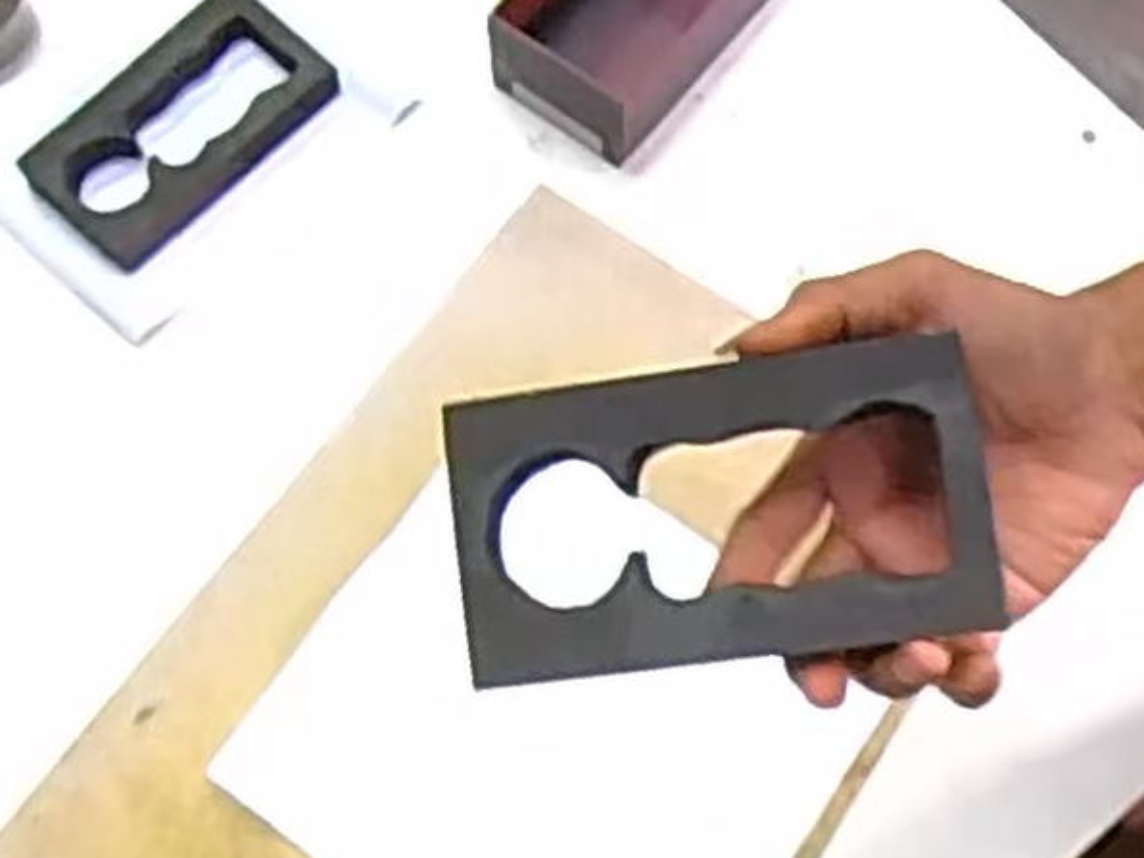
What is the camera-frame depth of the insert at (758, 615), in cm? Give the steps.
Edge pixels: (456, 555), (989, 481)
Actual size across the line of sight ~ 14.8 cm
Apparent size = sqrt((989 - 456)**2 + (555 - 481)**2) = 538 px
Focal length ~ 1510 px
Depth = focal length * actual size / apparent size = 1510 * 14.8 / 538 = 41.5 cm
